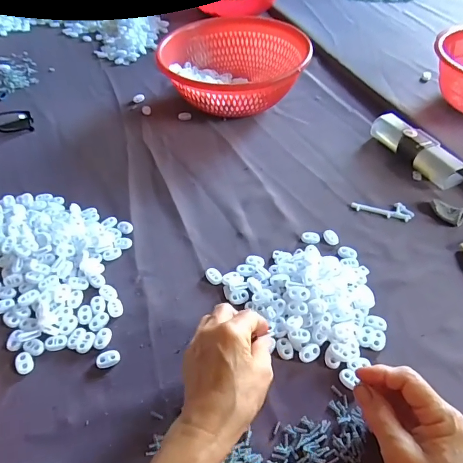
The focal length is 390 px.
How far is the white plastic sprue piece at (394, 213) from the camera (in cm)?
52.1
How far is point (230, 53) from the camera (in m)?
0.645
